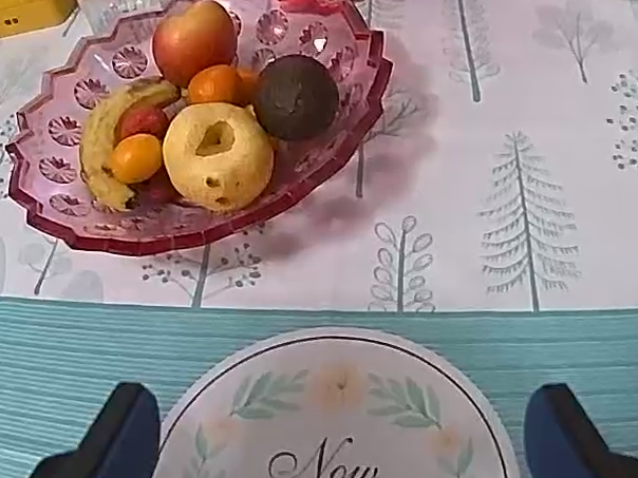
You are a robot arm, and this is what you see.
To push the dark avocado near <295, 98> toward the banana near <113, 193>, which side of the dark avocado near <295, 98> does my hand go on, right or left, from the camera's view?
right

Suppose the banana near <113, 193> gets bumped rightward in the photo. Does that move it toward the centre?
yes

